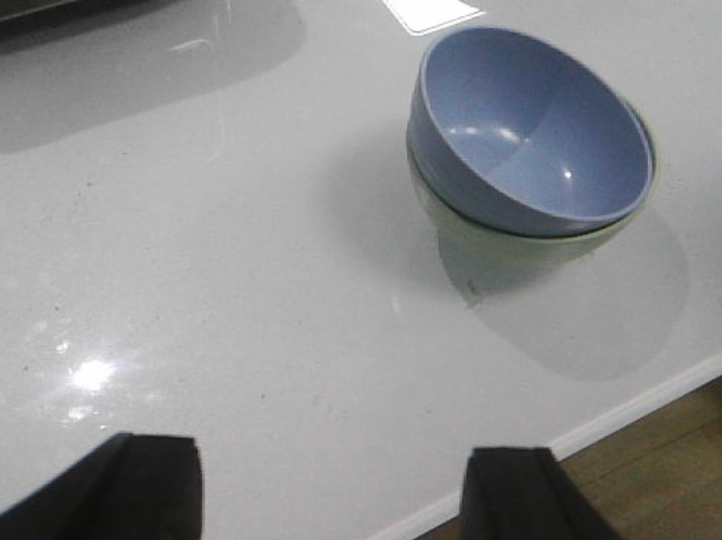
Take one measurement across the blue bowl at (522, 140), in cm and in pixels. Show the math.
Real size ≈ 13.3 cm
Edges: (414, 99), (650, 178)
Size in pixels = √((650 − 414)² + (178 − 99)²) = 249 px
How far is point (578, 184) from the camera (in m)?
0.43
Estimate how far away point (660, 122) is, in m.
0.48
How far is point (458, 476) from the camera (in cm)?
35.5
